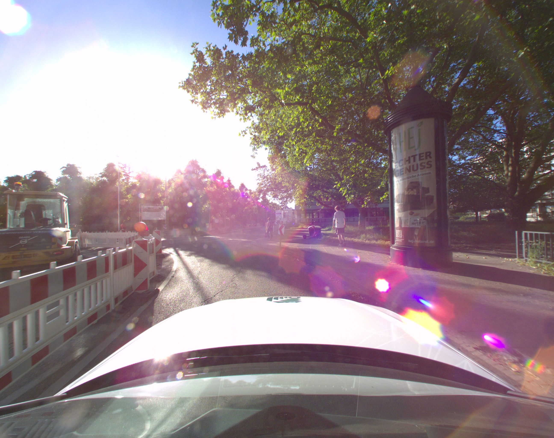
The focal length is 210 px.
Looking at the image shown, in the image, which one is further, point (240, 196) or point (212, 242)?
point (240, 196)

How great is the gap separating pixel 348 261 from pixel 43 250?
9.00m

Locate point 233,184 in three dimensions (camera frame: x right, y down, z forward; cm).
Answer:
(-955, -668, 4149)

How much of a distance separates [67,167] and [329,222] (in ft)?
147

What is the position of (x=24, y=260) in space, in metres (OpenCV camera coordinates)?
(-7.14, 1.17, 5.78)

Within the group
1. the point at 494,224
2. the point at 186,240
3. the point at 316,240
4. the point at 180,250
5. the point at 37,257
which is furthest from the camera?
the point at 494,224

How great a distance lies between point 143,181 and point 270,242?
862 inches

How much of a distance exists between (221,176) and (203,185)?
7930mm

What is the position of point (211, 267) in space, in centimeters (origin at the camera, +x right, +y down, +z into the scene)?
(-228, 160, 679)

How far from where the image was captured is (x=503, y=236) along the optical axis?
35.7 feet

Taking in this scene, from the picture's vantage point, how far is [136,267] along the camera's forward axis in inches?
167

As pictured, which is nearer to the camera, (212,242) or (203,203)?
(212,242)

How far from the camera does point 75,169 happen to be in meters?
31.9

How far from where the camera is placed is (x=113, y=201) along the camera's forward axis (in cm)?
2916

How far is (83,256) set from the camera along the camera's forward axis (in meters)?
2.78

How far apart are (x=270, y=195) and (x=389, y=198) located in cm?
2959

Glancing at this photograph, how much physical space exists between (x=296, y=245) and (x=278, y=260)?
11.1 ft

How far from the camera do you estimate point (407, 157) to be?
577cm

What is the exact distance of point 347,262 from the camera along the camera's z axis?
21.0ft

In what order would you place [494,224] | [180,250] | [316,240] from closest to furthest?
[180,250], [316,240], [494,224]

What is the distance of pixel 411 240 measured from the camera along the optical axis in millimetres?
5741

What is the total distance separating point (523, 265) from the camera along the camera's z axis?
555 centimetres

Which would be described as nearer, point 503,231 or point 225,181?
point 503,231
